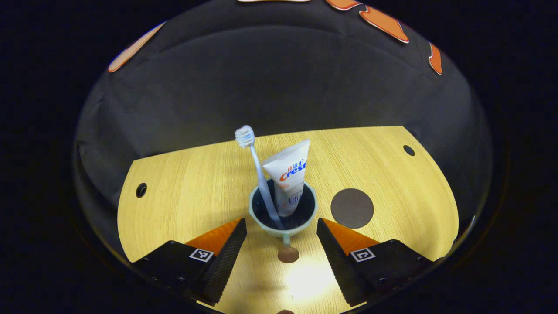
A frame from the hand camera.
Between the light blue toothbrush @ (260, 174) and the round dark coaster @ (352, 208), the one that lies farther from the camera is the round dark coaster.
Straight-line distance, the round dark coaster @ (352, 208) to the wooden desktop @ (183, 192): 39 centimeters.
From the lens, the wooden desktop @ (183, 192) is about 27 centimeters away.
From where the picture was taken, the point at (226, 254) is about 8 centimeters away.
The white toothpaste tube @ (289, 176) is at a depth of 12 centimeters.
The camera sees the point at (352, 114) at a depth of 34 centimeters.
In the depth comparison of the point at (253, 57) and the point at (203, 100), the closer one is the point at (253, 57).
Out of the point at (294, 56) and the point at (358, 72), closest to the camera is the point at (294, 56).
